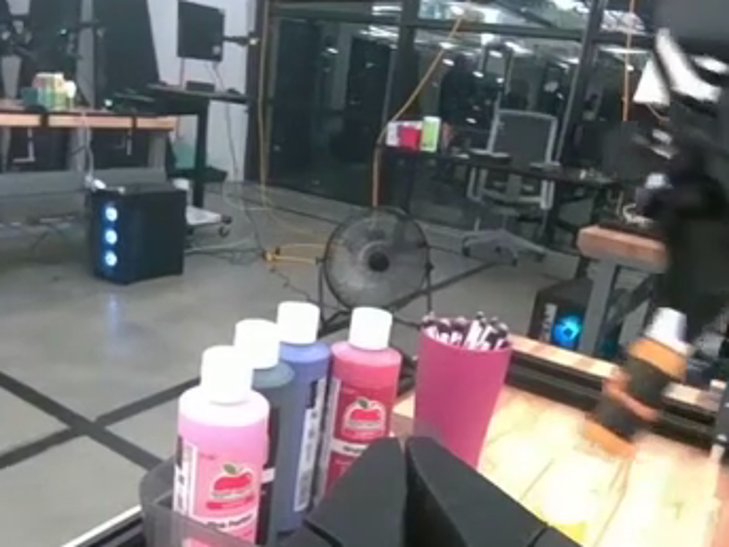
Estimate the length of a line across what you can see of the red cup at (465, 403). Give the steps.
True span ≈ 6.4 cm
Edges: (417, 395), (494, 408)
Span in the image = sqrt((494 - 417)^2 + (408 - 395)^2) = 78 px
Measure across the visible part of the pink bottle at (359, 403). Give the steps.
True span ≈ 4.3 cm
Edges: (329, 401), (392, 407)
Span in the image = sqrt((392 - 329)^2 + (407 - 401)^2) = 63 px
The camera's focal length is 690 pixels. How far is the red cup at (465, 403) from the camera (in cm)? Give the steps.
Distance from the camera = focal length * true span / span in the image = 690 * 6.4 / 78 = 56.6 cm
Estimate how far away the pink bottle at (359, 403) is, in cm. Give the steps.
Distance from the camera = focal length * true span / span in the image = 690 * 4.3 / 63 = 47.1 cm
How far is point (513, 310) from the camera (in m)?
3.881
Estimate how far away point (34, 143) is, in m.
3.418
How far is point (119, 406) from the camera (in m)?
2.401
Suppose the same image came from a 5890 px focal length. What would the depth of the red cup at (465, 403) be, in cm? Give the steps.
Distance from the camera = focal length * true span / span in the image = 5890 * 6.4 / 78 = 483.3 cm
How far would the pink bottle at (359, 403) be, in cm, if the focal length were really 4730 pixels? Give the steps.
Distance from the camera = focal length * true span / span in the image = 4730 * 4.3 / 63 = 322.8 cm
